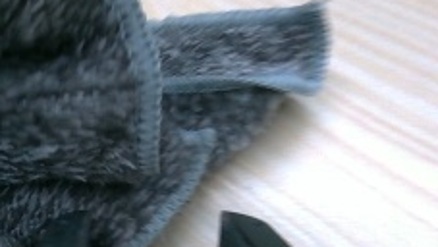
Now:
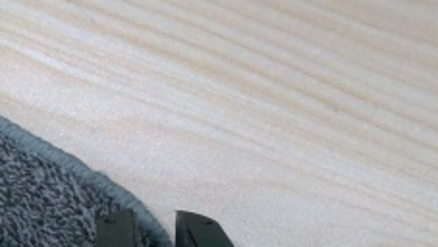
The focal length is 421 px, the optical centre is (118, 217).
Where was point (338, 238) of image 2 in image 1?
out of view
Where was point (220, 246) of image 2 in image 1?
on the gripper
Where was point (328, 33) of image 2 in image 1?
out of view
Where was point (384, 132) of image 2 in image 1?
out of view
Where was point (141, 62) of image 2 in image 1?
out of view
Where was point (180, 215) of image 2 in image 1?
on the gripper
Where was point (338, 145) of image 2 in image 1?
out of view
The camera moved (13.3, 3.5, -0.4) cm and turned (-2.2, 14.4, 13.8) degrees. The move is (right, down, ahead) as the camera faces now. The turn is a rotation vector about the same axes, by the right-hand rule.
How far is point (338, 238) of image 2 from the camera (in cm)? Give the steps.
In image 1: out of view, so can't triangulate
Estimated depth ≈ 11.9 cm
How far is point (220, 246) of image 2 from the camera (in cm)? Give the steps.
In image 1: it moves with the camera, so can't triangulate
Estimated depth ≈ 8.2 cm
